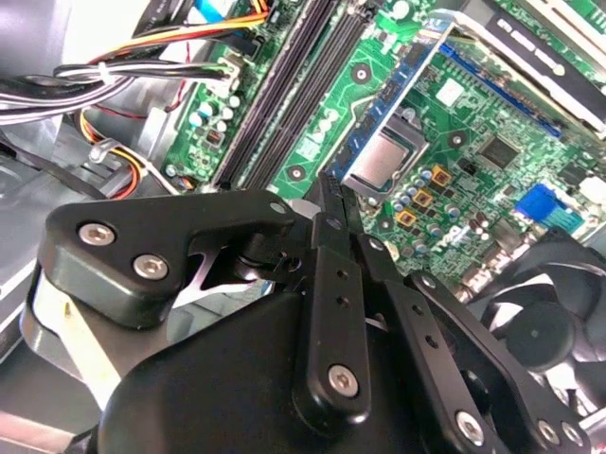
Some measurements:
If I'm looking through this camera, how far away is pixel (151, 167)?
9.6 inches
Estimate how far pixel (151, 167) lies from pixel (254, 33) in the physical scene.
4.2 inches
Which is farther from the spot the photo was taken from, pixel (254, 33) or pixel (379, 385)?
pixel (254, 33)
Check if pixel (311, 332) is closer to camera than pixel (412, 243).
yes
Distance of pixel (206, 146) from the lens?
9.6 inches
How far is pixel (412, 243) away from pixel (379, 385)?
8.4 inches
